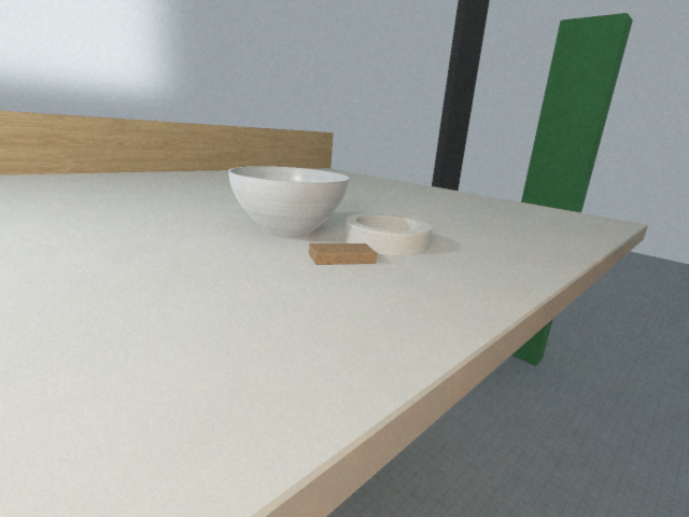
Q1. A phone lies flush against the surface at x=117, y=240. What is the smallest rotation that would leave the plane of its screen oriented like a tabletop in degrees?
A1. about 0 deg

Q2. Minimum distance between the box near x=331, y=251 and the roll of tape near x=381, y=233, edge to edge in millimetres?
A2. about 9 mm

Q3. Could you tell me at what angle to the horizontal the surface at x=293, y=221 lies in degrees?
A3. about 51 deg

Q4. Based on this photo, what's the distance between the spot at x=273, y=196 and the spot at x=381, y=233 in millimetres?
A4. about 117 mm

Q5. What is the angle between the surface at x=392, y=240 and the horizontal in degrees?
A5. about 90 deg

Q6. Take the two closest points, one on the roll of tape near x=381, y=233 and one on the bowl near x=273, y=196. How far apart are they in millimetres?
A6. about 16 mm

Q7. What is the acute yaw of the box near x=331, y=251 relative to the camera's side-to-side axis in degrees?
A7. about 16 deg

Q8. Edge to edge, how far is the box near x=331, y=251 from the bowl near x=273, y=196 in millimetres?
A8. about 39 mm

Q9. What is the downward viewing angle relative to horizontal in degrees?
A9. about 18 deg

